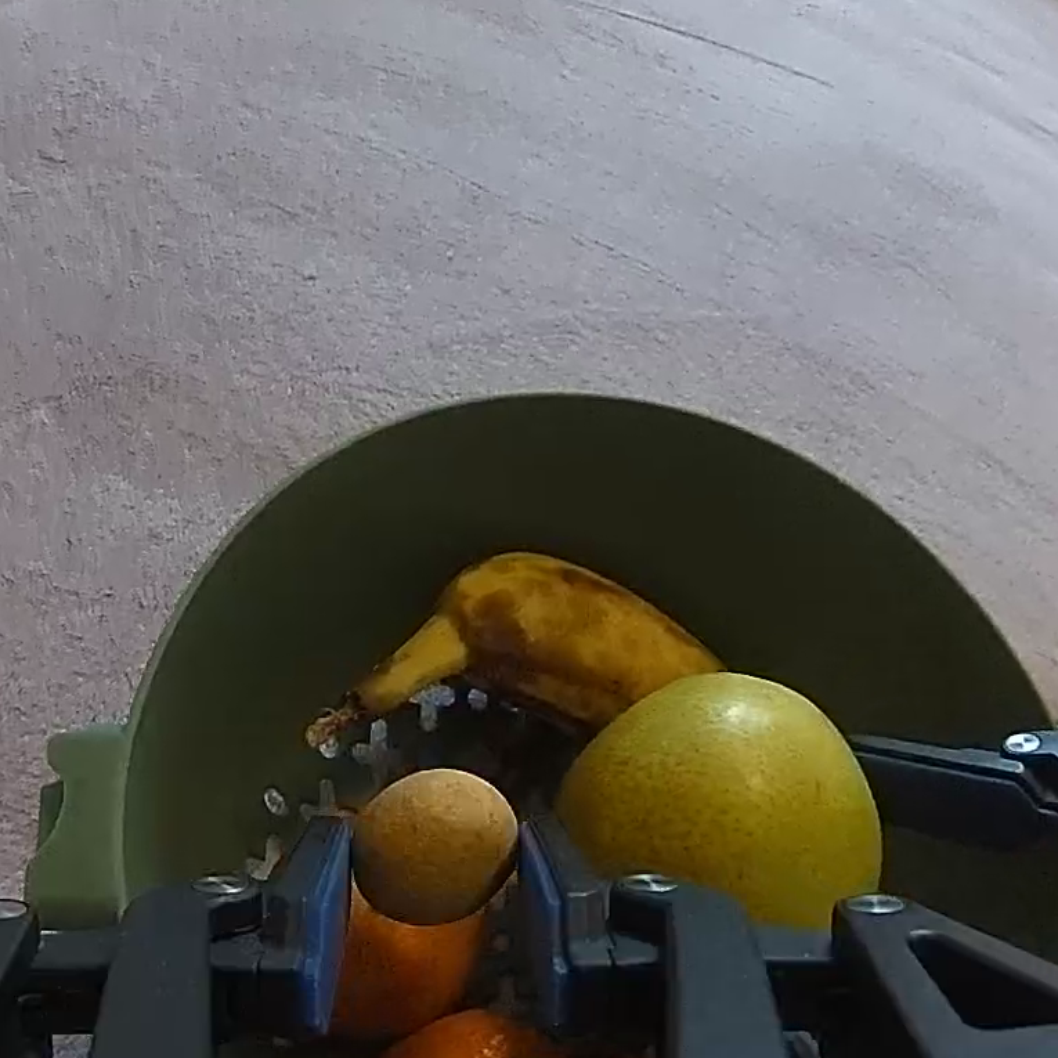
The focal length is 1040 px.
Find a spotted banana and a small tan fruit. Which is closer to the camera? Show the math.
Spotted banana: at (552, 635), depth ≈ 23.3 cm
Small tan fruit: at (437, 840), depth ≈ 14.5 cm
Comparison: 14.5 < 23.3
Closer to the camera: small tan fruit
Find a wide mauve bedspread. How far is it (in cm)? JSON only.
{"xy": [303, 130], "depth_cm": 38.5}
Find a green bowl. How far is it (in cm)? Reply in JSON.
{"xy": [732, 490], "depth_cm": 23.8}
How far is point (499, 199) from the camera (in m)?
0.39
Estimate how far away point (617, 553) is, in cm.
24.8
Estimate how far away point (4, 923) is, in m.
0.09
